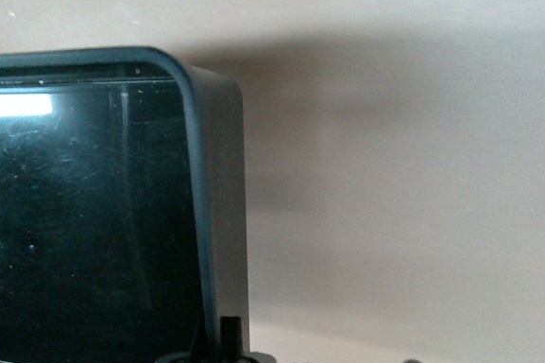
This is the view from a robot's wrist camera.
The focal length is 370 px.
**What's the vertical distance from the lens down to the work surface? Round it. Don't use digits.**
twenty-eight centimetres

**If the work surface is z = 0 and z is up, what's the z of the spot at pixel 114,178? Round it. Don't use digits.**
twelve centimetres

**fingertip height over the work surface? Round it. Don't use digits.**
seventeen centimetres

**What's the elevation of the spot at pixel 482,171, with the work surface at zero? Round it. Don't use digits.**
zero centimetres

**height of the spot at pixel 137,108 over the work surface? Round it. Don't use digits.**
twelve centimetres

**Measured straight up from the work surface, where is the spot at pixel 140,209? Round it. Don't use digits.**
twelve centimetres

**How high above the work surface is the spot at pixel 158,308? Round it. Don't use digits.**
thirteen centimetres

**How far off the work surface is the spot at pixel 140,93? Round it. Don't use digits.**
eleven centimetres

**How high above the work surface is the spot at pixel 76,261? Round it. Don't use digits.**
fourteen centimetres

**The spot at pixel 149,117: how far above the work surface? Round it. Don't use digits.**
eleven centimetres

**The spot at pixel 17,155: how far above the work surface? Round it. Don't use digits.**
thirteen centimetres

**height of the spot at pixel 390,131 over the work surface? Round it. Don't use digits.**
zero centimetres

